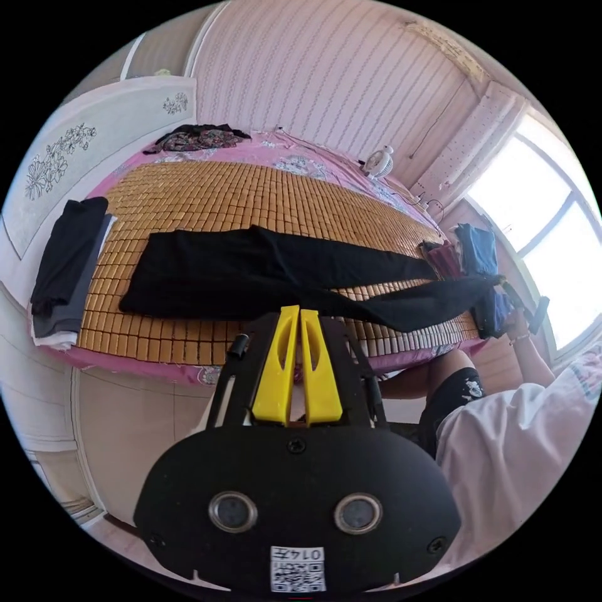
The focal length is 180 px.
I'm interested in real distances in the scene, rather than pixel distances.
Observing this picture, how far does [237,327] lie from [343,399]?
0.855ft

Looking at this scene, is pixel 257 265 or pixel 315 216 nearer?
pixel 257 265

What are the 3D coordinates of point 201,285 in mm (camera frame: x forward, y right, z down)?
(302, -192, -40)

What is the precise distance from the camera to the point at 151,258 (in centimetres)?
29.4

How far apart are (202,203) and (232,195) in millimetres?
107

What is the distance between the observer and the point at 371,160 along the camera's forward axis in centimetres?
102.7

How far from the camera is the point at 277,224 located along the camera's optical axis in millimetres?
467

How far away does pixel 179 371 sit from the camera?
9.85 inches

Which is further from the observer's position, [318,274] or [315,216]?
[315,216]

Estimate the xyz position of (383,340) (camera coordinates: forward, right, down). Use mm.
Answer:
(389, 192, 81)

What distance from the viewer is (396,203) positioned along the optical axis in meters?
0.997

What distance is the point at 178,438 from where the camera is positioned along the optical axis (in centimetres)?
49.7

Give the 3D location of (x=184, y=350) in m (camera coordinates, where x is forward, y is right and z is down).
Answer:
(0.253, -0.199, 0.074)

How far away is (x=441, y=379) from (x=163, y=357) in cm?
73.5

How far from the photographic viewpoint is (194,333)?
0.269 meters

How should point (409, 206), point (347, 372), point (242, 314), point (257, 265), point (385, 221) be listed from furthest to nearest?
point (409, 206) > point (385, 221) > point (257, 265) > point (242, 314) > point (347, 372)

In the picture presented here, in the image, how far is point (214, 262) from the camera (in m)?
0.336

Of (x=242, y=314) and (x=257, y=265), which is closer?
(x=242, y=314)

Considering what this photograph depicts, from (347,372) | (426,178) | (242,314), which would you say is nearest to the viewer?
(347,372)

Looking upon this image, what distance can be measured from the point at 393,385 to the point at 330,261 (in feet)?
1.914

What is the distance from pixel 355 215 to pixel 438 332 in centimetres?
55.3

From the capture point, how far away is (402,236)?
732 mm

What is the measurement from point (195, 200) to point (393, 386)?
995 mm
